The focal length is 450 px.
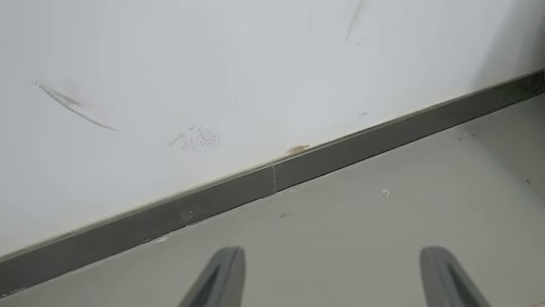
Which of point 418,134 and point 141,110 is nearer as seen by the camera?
point 141,110

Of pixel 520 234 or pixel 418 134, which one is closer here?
pixel 520 234

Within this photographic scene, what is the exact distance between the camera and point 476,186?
0.513m

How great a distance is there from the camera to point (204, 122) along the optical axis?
43.9 centimetres

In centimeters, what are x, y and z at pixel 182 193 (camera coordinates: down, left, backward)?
(4.3, 9.2, -48.4)

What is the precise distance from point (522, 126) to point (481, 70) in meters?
0.111

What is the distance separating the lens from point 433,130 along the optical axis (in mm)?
580

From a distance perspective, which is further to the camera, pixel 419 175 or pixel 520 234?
pixel 419 175

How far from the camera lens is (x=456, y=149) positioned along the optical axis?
0.560 meters

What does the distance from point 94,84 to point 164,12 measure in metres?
0.079

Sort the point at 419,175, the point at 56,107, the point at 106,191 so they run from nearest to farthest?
1. the point at 56,107
2. the point at 106,191
3. the point at 419,175

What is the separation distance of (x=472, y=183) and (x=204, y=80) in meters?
0.334

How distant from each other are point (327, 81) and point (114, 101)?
20.1 cm

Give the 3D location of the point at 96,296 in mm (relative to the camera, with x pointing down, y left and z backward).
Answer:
(141, 171, -455)

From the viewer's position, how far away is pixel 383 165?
0.550 meters

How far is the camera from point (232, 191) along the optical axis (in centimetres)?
50.6

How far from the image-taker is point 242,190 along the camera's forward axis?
1.671 ft

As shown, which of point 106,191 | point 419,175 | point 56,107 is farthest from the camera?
point 419,175

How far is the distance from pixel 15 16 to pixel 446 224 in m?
0.425

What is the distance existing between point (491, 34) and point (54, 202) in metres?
0.499

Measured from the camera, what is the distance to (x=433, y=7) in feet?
1.489

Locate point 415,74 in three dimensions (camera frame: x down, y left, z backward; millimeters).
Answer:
(-91, -166, -508)

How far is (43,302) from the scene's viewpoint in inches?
18.01
